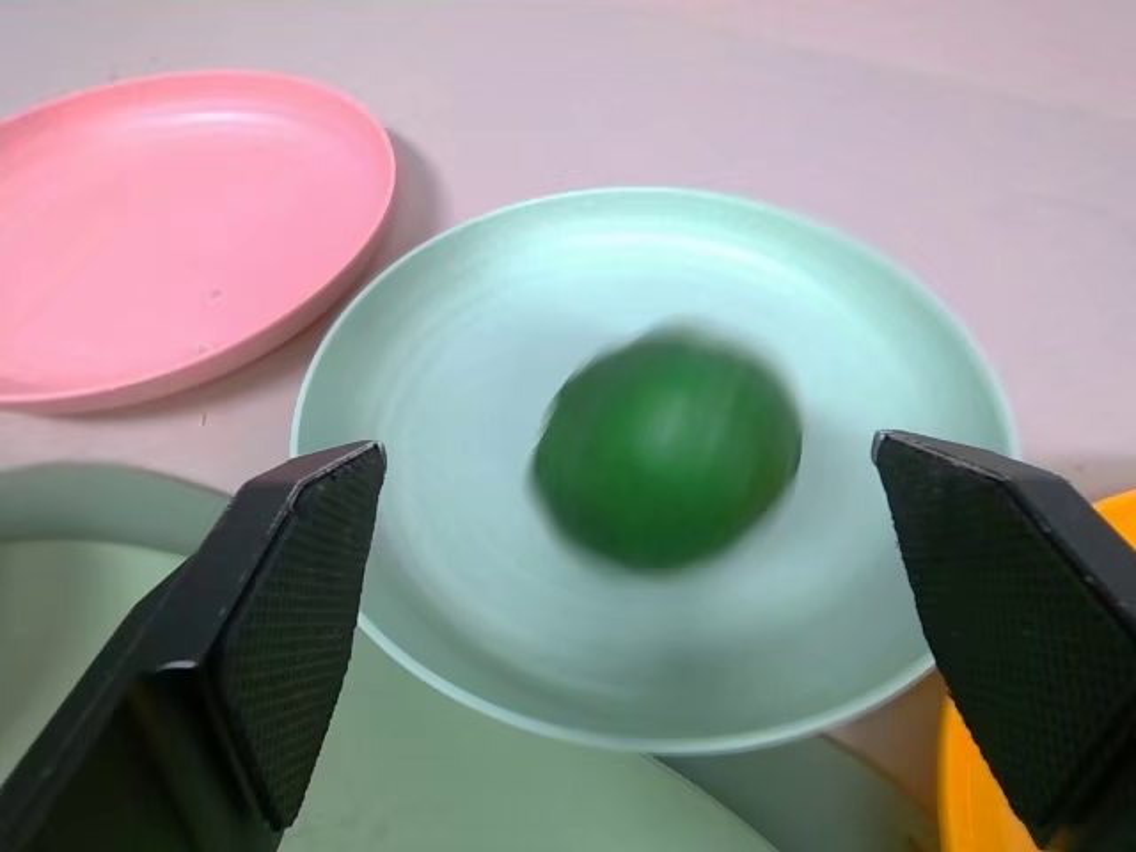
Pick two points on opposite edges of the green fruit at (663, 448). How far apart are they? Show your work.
Actual size: about 6.0 cm
Edge pixels: (584, 369), (745, 530)
Size in pixels = sqrt((745 - 584)^2 + (530 - 369)^2) = 228 px
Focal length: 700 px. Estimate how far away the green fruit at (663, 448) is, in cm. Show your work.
Distance from the camera = focal length * actual size / size in pixels = 700 * 6.0 / 228 = 18.4 cm
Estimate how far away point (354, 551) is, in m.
0.088
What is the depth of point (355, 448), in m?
0.094
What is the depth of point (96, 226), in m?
0.280
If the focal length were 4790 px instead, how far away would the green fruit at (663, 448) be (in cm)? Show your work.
Distance from the camera = focal length * actual size / size in pixels = 4790 * 6.0 / 228 = 126.1 cm
